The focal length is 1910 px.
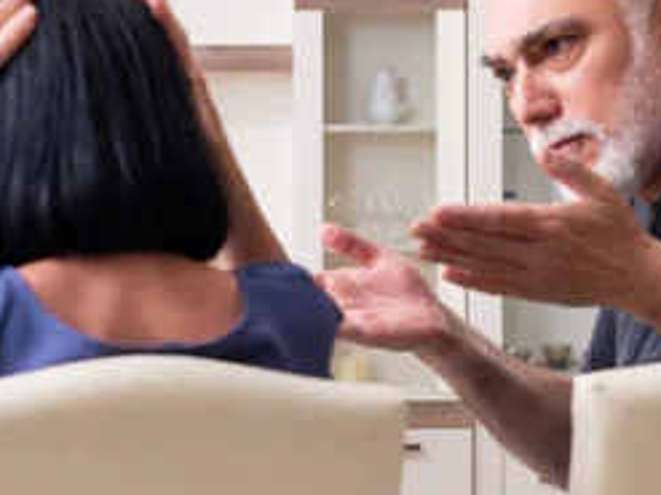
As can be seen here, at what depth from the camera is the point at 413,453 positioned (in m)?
6.19

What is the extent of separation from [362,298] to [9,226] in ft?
1.87

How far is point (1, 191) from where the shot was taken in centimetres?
132

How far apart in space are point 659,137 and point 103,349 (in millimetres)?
816

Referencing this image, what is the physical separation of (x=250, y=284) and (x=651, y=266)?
0.41 metres

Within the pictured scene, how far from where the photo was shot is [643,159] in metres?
1.93

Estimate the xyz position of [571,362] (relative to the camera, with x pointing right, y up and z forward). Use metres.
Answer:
(0.78, -0.38, 6.31)

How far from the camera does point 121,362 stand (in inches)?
46.9

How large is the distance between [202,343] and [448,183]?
5.02 meters

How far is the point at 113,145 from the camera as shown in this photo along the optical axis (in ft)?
4.31

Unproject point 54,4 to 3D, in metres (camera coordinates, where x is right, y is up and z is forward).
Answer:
(-0.20, 0.17, 1.35)

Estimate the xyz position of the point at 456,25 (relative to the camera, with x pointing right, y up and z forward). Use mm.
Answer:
(407, 723, 6292)

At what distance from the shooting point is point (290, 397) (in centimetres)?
123

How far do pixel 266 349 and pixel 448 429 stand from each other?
4833 mm

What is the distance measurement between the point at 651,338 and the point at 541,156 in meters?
0.31

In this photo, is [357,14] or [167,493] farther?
[357,14]

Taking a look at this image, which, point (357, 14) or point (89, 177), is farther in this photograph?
point (357, 14)

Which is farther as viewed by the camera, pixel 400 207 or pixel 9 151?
pixel 400 207

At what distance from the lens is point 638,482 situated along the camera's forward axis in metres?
1.31

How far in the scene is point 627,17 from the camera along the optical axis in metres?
1.93

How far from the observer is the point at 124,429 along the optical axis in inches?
46.6
